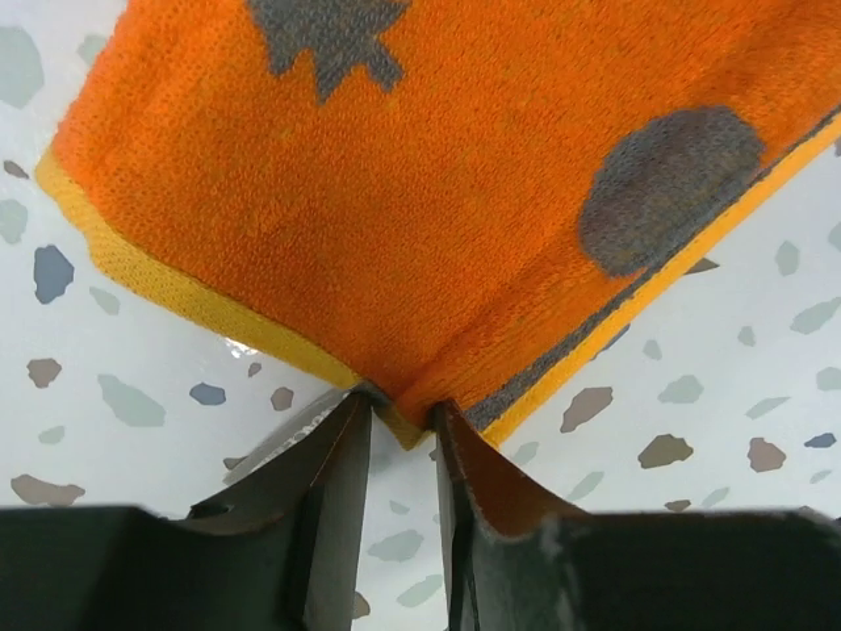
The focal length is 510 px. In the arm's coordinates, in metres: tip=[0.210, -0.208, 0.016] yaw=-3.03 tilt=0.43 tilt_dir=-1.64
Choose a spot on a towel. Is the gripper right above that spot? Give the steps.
Towel: pixel (422, 200)
Spot straight below the gripper: (400, 400)
Gap right in the picture ≈ 0.006 m
Gap up in the picture ≈ 0.058 m
Picture right, in the arm's axes = (cos(yaw), sin(yaw)) = (cos(-3.03), sin(-3.03)) = (-0.994, -0.111)
Picture up, in the arm's axes = (-sin(yaw), cos(yaw)) = (0.111, -0.994)
Move = gap right × picture right + gap up × picture up = 0.006 × (-0.994, -0.111) + 0.058 × (0.111, -0.994) = (0.000, -0.058) m
Goal = tip + move = (0.210, -0.208) + (0.000, -0.058) = (0.210, -0.266) m
Length of the move = √(0.000² + (-0.058)²) = 0.058 m
Lined up (within 0.02 m)? 0.058 ≥ 0.02, so no
